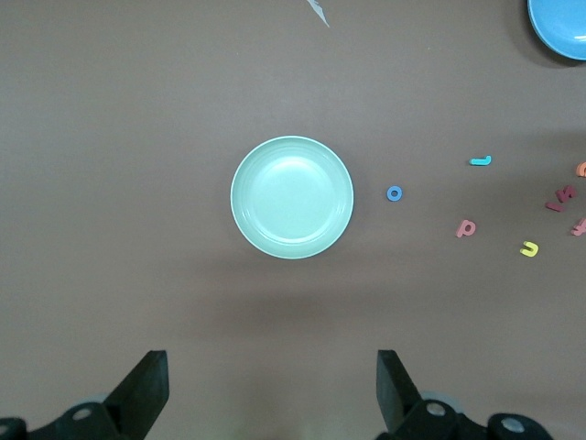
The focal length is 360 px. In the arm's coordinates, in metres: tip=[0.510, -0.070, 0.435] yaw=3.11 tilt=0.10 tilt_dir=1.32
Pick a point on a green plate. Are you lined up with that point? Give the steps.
Green plate: at (291, 196)
Going straight down, the gripper lands at: (295, 213)
Gap right in the image: about -0.005 m
Gap up in the image: about 0.028 m
Image right, in the arm's axes = (cos(yaw), sin(yaw)) = (cos(3.11), sin(3.11)) = (-1.000, 0.032)
Image up, in the arm's axes = (-sin(yaw), cos(yaw)) = (-0.032, -1.000)
Move = gap right * image right + gap up * image up = -0.005 * (-1.000, 0.032) + 0.028 * (-0.032, -1.000) = (0.004, -0.028) m
Goal = tip + move = (0.510, -0.070) + (0.004, -0.028) = (0.514, -0.098) m
Distance to move = sqrt(0.004^2 + (-0.028)^2) = 0.028 m
Lined up (within 0.02 m)? 0.028 >= 0.02, so no
